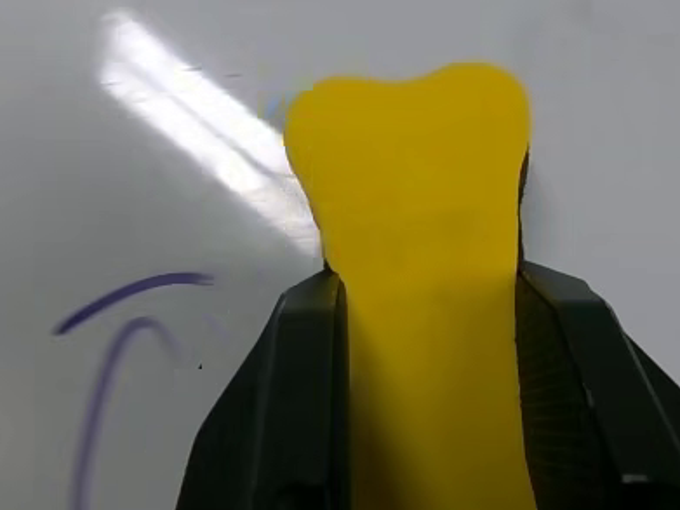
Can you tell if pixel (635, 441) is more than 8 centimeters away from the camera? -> No.
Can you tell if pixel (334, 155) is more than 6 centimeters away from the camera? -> Yes.
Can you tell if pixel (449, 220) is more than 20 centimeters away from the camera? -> No.
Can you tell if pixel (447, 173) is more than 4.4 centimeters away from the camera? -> Yes.
